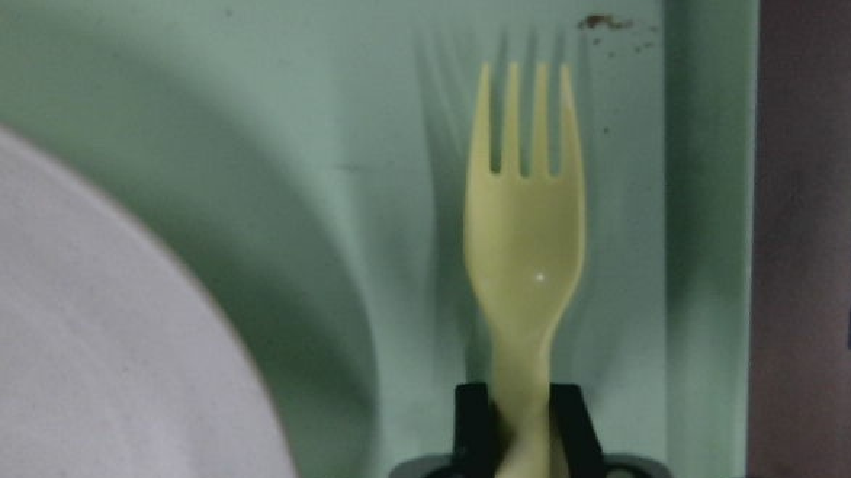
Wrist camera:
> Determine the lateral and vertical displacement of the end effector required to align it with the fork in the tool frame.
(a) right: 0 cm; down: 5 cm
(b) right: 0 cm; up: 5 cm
b
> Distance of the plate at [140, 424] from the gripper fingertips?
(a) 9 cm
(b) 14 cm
a
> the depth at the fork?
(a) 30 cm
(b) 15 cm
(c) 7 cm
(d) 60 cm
b
